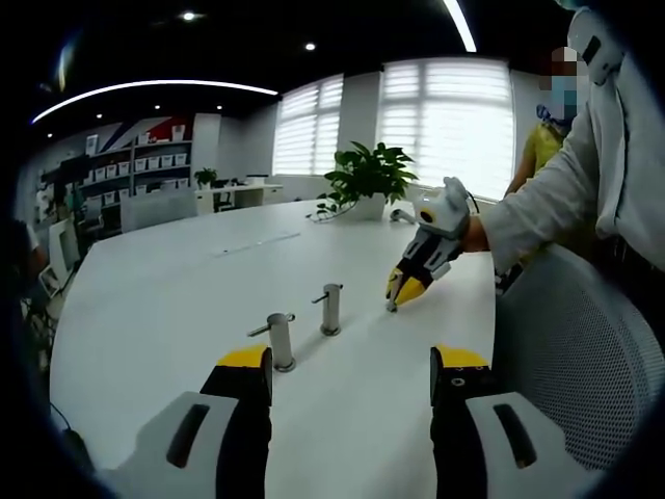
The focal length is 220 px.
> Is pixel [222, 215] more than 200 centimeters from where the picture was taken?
no
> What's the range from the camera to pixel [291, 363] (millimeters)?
Pixel [291, 363] is at a depth of 204 millimeters.
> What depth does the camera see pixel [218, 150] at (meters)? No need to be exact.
From the viewpoint of this photo, pixel [218, 150] is 4.16 meters away.
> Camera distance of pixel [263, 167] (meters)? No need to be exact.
From where the picture was taken, pixel [263, 167] is about 4.18 meters away.
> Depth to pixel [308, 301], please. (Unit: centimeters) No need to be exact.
Looking through the camera, pixel [308, 301] is about 33 centimeters away.
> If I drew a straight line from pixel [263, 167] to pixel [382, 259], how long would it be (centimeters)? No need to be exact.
Straight-line distance, pixel [263, 167] to pixel [382, 259]: 450 centimeters.
